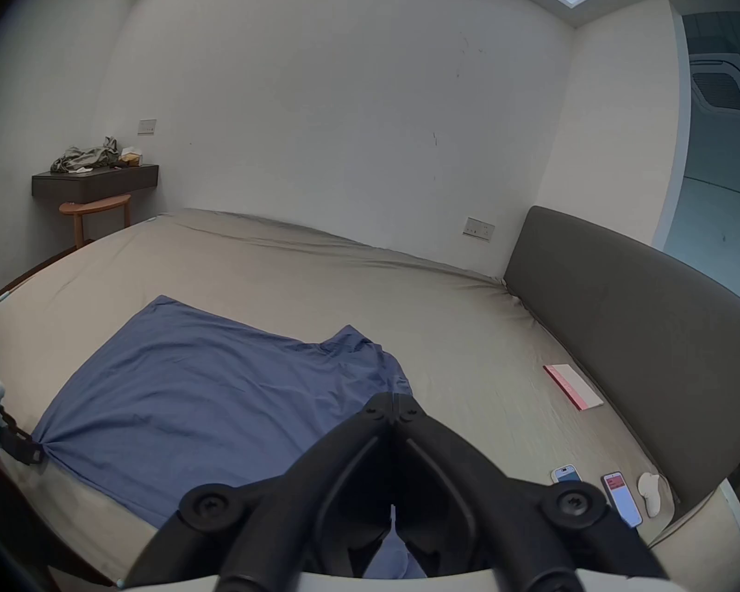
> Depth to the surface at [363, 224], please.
137 centimeters
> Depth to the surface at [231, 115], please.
110 centimeters
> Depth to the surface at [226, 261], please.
85 centimeters
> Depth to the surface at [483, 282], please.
135 centimeters
